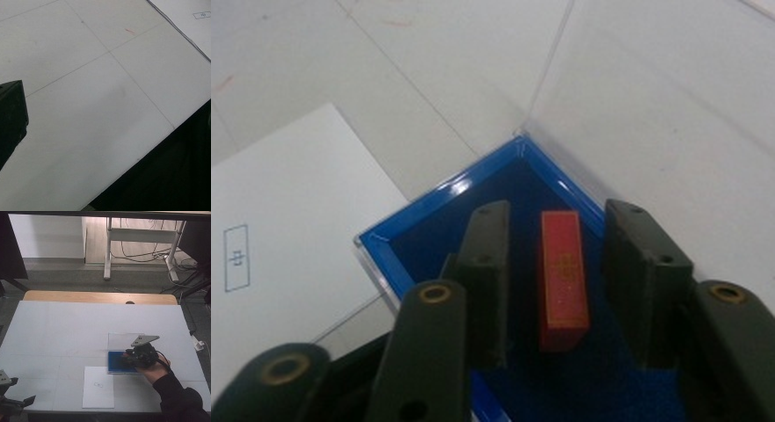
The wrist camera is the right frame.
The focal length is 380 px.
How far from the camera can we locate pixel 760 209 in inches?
6.36

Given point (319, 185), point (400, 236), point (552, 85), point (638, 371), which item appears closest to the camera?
point (638, 371)

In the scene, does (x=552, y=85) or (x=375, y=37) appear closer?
(x=552, y=85)

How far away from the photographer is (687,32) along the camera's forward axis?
0.711 ft

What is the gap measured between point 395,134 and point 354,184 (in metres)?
0.03

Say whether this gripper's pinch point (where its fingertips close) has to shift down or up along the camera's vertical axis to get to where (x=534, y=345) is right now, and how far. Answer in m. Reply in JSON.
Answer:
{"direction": "down", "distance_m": 0.039}

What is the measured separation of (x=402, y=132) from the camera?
198 mm

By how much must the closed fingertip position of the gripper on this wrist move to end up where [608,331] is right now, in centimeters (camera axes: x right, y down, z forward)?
(2.2, 3.5, 1.8)

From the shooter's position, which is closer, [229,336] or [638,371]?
[638,371]

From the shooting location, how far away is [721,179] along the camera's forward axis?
0.557 ft

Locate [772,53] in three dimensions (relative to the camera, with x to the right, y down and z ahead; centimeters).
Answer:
(15.9, -9.0, 20.5)

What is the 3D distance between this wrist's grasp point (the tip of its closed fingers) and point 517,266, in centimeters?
3.6

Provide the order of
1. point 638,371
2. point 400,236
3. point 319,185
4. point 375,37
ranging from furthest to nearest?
point 375,37
point 319,185
point 400,236
point 638,371

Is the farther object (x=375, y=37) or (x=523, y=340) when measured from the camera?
(x=375, y=37)

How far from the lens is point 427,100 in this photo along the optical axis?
0.21 meters

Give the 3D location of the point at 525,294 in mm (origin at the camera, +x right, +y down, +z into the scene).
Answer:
(12, 30, 137)

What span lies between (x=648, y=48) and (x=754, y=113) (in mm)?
68

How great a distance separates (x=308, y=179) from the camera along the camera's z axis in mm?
187

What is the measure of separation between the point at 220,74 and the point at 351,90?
79mm

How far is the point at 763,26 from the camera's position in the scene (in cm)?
21.7

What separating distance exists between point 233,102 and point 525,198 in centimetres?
17.3

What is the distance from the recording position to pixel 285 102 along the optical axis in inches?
8.43

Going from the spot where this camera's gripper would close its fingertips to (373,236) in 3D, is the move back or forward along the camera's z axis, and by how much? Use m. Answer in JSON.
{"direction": "forward", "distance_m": 0.041}

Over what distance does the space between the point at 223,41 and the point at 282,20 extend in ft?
0.12

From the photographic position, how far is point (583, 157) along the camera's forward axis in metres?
0.18

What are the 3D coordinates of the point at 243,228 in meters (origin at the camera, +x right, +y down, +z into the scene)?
(-0.110, 0.007, 0.178)

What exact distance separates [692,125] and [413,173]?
141 mm
